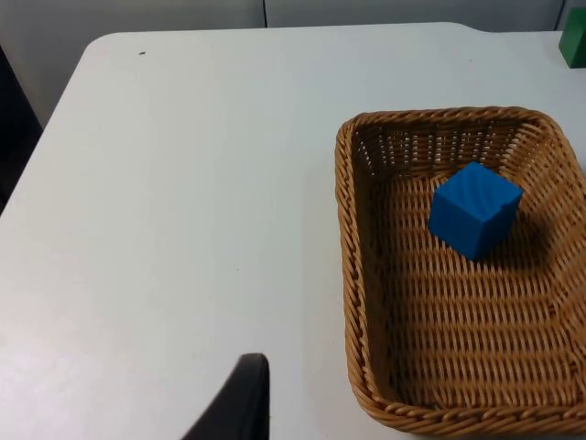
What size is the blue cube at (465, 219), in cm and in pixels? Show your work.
Real size ≈ 6.9 cm
Endpoints: (450, 245), (495, 173)
Size in pixels = √((495 - 450)² + (245 - 173)²) = 85 px
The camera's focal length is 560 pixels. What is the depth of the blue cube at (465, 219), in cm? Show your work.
Distance from the camera = focal length × real size / size in pixels = 560 × 6.9 / 85 = 45.5 cm
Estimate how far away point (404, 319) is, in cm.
44.7
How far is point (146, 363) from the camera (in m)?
0.444
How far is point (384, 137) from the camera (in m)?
0.529
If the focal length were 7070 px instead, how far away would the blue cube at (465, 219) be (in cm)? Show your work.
Distance from the camera = focal length × real size / size in pixels = 7070 × 6.9 / 85 = 573.9 cm
